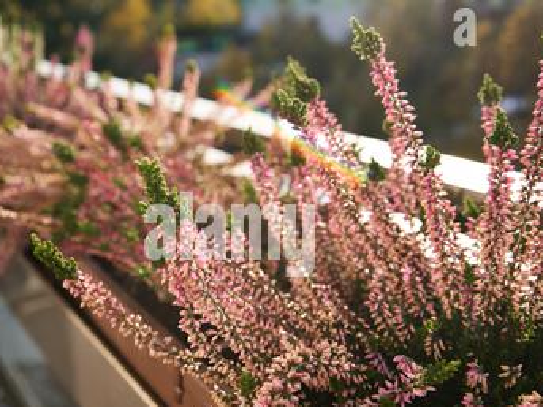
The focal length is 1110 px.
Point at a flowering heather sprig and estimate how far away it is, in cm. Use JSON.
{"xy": [496, 217], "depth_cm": 70.8}
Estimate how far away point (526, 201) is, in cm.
70.3
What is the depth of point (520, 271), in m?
0.724
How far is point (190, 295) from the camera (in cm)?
69.1
